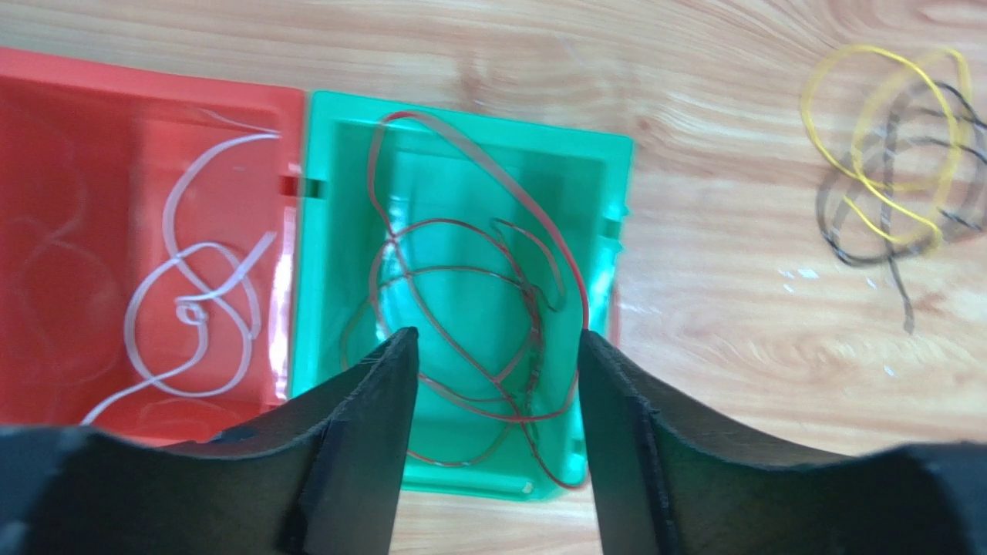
<question>Tool tip moves 10 centimeters along its heading. Still short of the green bin at <347, 197> afterwards? Return a boolean.</question>
<answer>False</answer>
<question>Tool tip moves 6.1 centimeters along its heading. Still short of the red bin at <71, 208> afterwards? Return a boolean.</question>
<answer>True</answer>
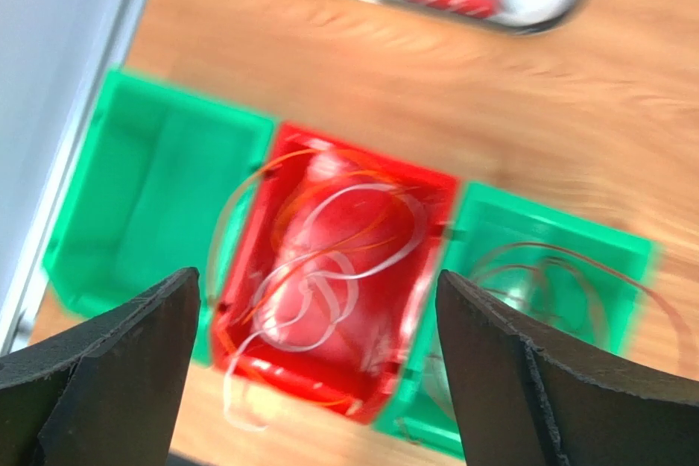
<question>Tool tip moves 27 centimeters along its heading. Still short of the smaller green bin at <144, 203> afterwards? Return a boolean.</question>
<answer>False</answer>
<question>Tool tip moves 33 centimeters along its heading. Still short of the red bin at <402, 203> afterwards? Return a boolean.</question>
<answer>False</answer>
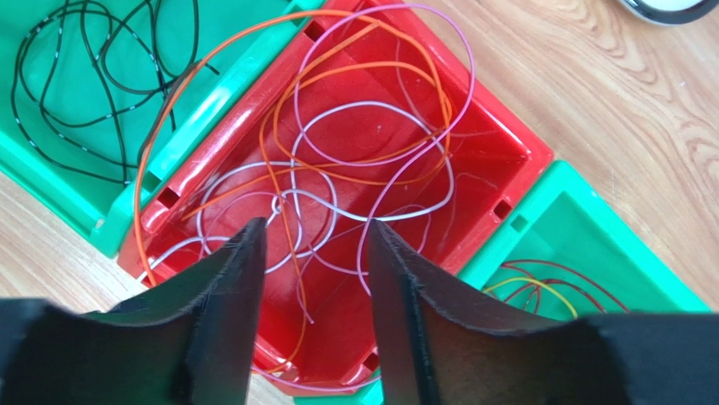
<question>Tool tip moves 8 centimeters along its heading. Still short of the red bin at <489, 153> afterwards? Return a boolean.</question>
<answer>False</answer>
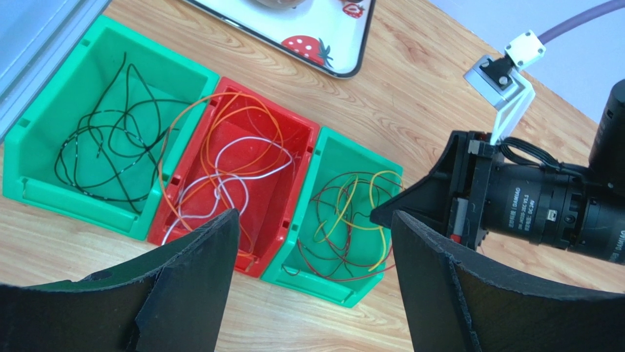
<question>Tool tip moves 9 centimeters along its heading. Still short of the red bin at <293, 183> afterwards? Return a boolean.</question>
<answer>True</answer>
